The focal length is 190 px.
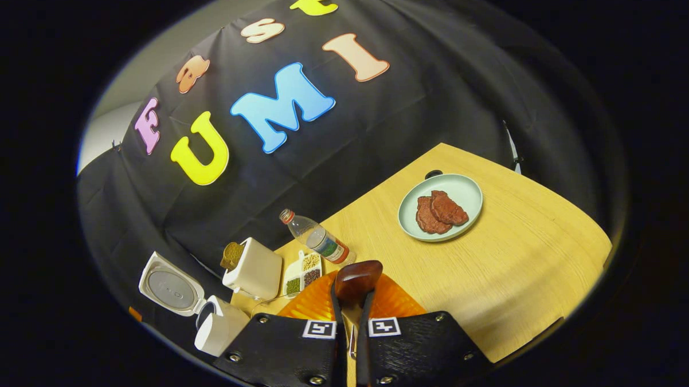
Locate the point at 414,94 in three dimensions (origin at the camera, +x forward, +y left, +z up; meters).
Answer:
(0.568, -0.264, 0.430)

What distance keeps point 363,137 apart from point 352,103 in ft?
0.490

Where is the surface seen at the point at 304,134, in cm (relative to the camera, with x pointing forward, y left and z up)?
(62.9, 14.6, 24.4)

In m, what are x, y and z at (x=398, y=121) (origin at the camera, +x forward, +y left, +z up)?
(0.617, -0.198, 0.303)

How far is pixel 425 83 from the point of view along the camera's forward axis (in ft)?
1.782

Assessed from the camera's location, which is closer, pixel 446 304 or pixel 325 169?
pixel 446 304

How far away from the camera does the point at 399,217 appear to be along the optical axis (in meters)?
0.406

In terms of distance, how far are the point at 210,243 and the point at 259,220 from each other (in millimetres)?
381

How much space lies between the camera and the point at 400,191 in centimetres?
52.5

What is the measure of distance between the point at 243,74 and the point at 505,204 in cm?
96.7

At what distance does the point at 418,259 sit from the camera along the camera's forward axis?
1.050 ft

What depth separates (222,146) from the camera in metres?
0.624

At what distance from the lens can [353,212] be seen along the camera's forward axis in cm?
59.1

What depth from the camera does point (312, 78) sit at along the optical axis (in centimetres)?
54.4

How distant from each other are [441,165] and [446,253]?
0.319 metres

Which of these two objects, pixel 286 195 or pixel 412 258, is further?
pixel 286 195

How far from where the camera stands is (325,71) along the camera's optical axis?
533mm

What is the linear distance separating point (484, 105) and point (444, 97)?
0.175 metres

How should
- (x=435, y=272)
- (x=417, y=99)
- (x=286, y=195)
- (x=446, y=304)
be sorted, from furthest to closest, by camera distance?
(x=286, y=195) > (x=417, y=99) > (x=435, y=272) > (x=446, y=304)

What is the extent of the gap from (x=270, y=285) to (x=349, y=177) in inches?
20.78

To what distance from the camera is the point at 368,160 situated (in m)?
0.681

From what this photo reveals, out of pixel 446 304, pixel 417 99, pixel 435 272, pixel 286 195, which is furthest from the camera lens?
pixel 286 195
